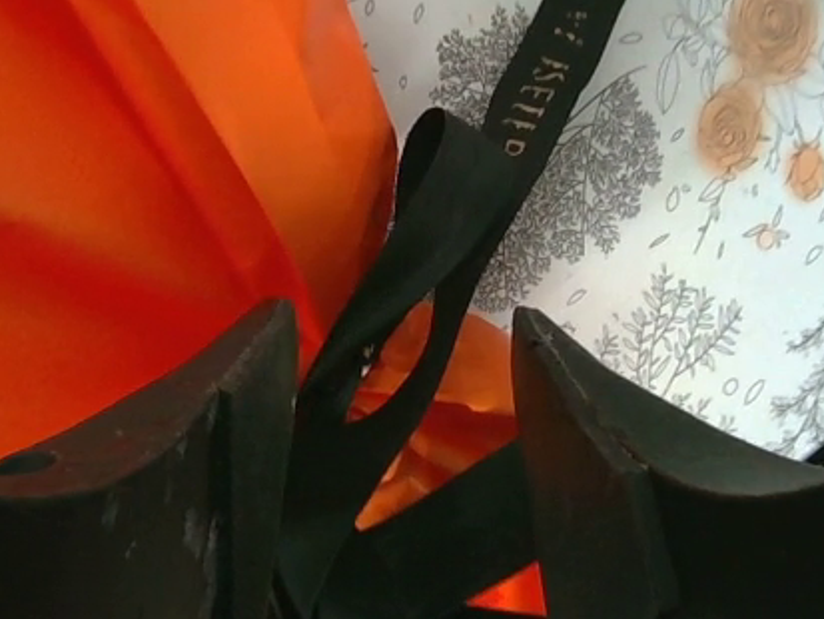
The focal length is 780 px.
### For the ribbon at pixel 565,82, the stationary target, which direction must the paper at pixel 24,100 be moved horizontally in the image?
Right.

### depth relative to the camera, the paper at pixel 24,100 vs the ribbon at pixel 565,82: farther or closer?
Closer.

